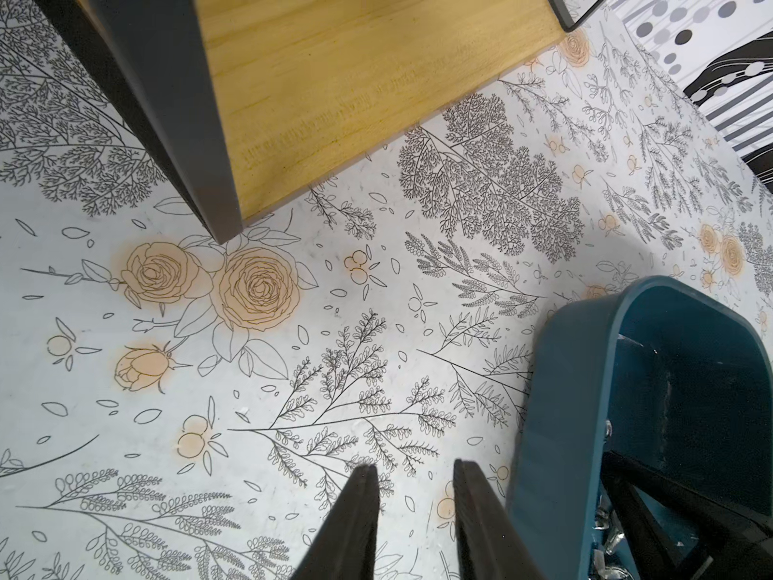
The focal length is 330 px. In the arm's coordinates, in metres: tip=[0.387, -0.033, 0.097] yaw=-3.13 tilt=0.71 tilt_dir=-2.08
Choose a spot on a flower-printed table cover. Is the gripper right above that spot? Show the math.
Flower-printed table cover: pixel (178, 379)
Where the gripper would land: (346, 414)
Offset right in the image ~ -0.076 m
Offset up in the image ~ 0.021 m
Image right, in the arm's axes = (cos(yaw), sin(yaw)) = (cos(-3.13), sin(-3.13)) = (-1.000, -0.012)
Image up, in the arm's axes = (-sin(yaw), cos(yaw)) = (0.012, -1.000)
Move = offset right * image right + offset up * image up = -0.076 * (-1.000, -0.012) + 0.021 * (0.012, -1.000) = (0.076, -0.020) m
Target = tip + move = (0.387, -0.033) + (0.076, -0.020) = (0.463, -0.053) m
Length of the move = sqrt(0.076**2 + (-0.020)**2) = 0.079 m
Lined up (within 0.02 m)? 0.079 >= 0.02, so no
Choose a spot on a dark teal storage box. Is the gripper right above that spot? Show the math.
Dark teal storage box: pixel (648, 357)
Where the gripper would land: (346, 414)
Offset right in the image ~ 0.244 m
Offset up in the image ~ 0.021 m
Image right, in the arm's axes = (cos(yaw), sin(yaw)) = (cos(-3.13), sin(-3.13)) = (-1.000, -0.012)
Image up, in the arm's axes = (-sin(yaw), cos(yaw)) = (0.012, -1.000)
Move = offset right * image right + offset up * image up = 0.244 * (-1.000, -0.012) + 0.021 * (0.012, -1.000) = (-0.244, -0.024) m
Target = tip + move = (0.387, -0.033) + (-0.244, -0.024) = (0.143, -0.057) m
Length of the move = sqrt((-0.244)**2 + (-0.024)**2) = 0.245 m
Lined up (within 0.02 m)? 0.245 >= 0.02, so no
